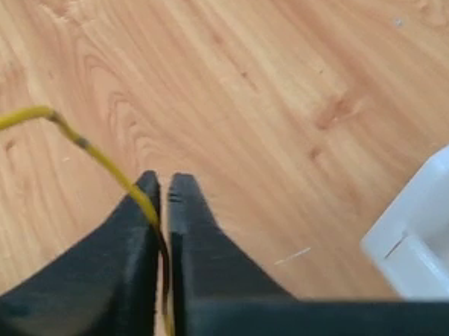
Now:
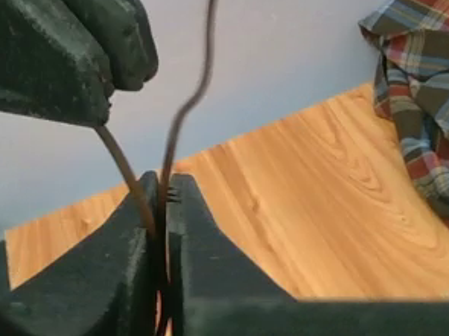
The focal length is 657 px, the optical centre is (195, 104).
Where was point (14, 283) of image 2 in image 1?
out of view
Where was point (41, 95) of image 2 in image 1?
moved
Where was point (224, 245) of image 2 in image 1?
on the gripper
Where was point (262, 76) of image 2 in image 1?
out of view
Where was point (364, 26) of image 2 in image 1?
out of view
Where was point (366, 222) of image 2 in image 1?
out of view
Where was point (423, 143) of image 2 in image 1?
out of view
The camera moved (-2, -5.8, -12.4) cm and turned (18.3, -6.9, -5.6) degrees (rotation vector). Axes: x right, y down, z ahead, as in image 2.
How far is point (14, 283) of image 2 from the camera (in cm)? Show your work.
Match in image 1: out of view, so can't triangulate
Depth ≈ 66.2 cm
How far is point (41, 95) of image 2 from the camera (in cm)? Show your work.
Match in image 1: it moved, so can't triangulate
Depth ≈ 10.1 cm
